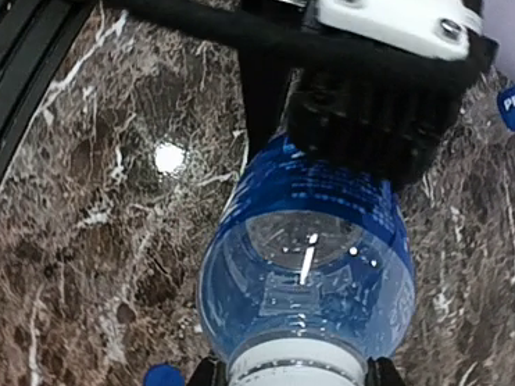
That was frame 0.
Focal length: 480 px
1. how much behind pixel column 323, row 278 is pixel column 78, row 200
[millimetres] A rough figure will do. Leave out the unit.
253
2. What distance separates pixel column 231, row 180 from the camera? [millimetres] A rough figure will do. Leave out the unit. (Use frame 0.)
427
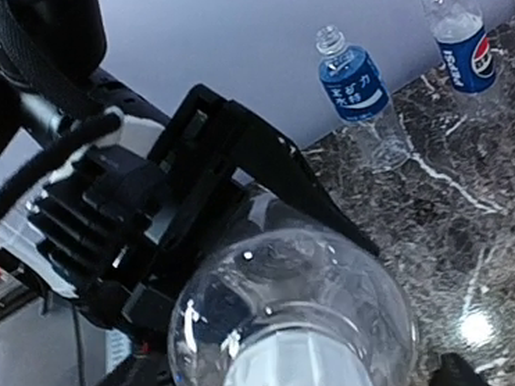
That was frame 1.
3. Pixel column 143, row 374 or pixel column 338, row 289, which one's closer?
pixel column 143, row 374
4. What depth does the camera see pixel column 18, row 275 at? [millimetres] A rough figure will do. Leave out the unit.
797
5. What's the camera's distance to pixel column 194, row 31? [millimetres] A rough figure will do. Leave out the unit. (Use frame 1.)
620
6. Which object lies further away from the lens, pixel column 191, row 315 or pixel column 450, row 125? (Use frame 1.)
pixel column 450, row 125
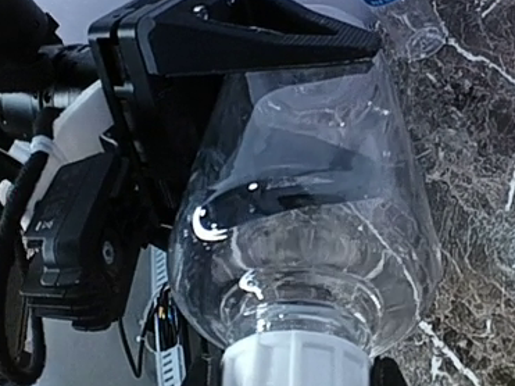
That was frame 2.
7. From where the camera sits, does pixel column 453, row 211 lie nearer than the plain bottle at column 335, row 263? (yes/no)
no
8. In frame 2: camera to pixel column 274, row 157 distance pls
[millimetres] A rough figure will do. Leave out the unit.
112
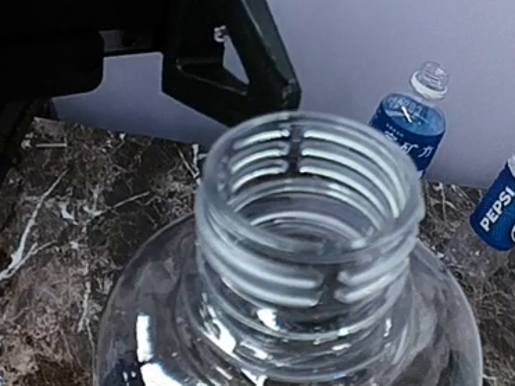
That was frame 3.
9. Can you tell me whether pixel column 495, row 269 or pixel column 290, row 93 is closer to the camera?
pixel column 290, row 93
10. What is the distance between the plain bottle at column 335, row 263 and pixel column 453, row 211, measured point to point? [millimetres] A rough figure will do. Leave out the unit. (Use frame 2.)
357
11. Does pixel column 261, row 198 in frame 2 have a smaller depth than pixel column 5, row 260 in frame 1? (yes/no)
yes
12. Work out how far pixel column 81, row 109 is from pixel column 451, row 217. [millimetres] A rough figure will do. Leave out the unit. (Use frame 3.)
478
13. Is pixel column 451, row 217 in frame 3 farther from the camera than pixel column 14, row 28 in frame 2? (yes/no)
yes
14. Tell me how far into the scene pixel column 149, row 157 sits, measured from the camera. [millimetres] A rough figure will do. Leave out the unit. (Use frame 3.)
506
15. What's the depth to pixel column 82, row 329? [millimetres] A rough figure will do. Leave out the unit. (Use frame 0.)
341
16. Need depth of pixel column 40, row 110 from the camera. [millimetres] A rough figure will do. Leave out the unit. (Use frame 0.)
363
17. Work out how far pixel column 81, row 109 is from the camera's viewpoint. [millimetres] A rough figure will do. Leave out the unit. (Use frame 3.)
554
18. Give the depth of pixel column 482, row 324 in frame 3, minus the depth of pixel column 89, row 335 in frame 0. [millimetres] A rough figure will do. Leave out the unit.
101
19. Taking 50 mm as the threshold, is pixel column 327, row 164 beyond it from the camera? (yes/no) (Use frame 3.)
yes
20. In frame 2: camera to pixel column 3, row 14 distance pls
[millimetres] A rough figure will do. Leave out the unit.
180
